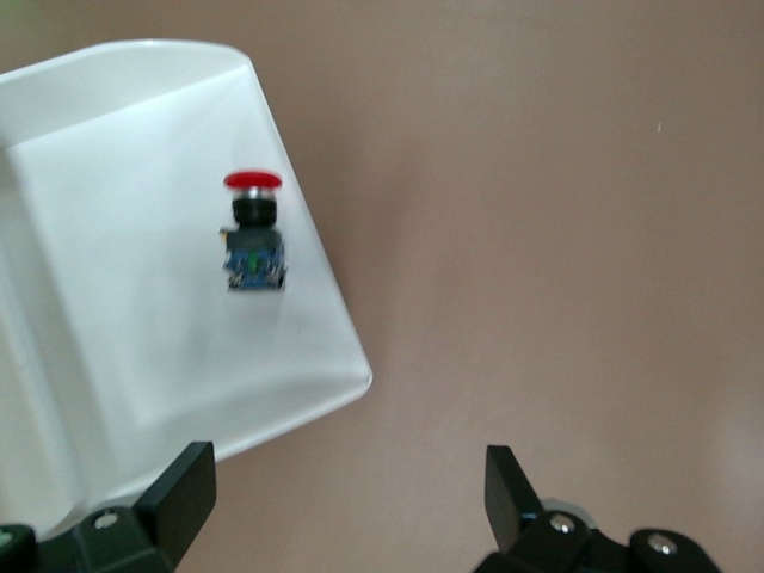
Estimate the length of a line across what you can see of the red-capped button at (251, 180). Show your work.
Real span ≈ 3.6 cm
Edge pixels: (225, 180), (281, 180)
Span in pixels = 281 − 225 = 56 px
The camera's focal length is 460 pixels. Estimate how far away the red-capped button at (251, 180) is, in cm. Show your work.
Depth = focal length × real span / span in pixels = 460 × 3.6 / 56 = 29.6 cm
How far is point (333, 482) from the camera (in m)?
0.44
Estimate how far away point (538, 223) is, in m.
0.47
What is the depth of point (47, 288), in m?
0.33
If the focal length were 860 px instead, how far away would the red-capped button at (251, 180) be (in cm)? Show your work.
Depth = focal length × real span / span in pixels = 860 × 3.6 / 56 = 55.3 cm
